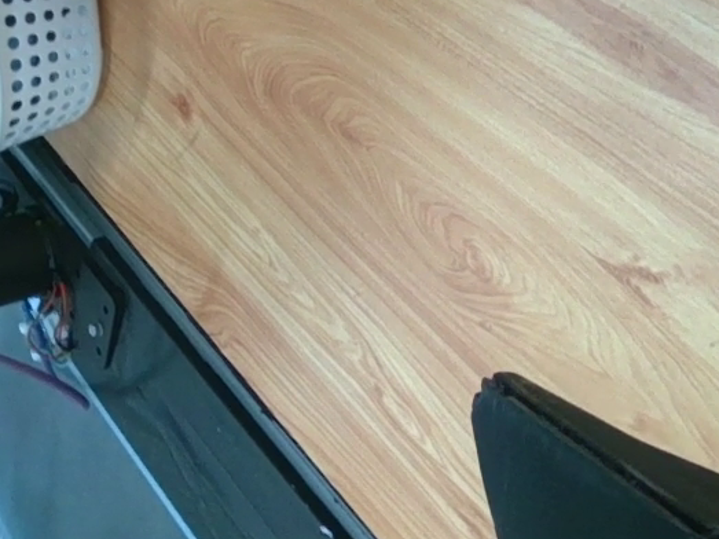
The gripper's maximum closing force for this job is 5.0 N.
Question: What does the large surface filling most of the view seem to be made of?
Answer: Wood or wood-look laminate

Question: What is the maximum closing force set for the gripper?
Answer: The maximum closing force is 5.0 N.

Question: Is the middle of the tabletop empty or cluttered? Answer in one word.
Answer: Empty

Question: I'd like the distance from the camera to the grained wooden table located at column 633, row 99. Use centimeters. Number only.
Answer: 29.4

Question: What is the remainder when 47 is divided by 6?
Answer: The remainder is 5.

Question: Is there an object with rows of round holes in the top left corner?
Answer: Yes, a pale object with rows of round holes is in the top left corner.

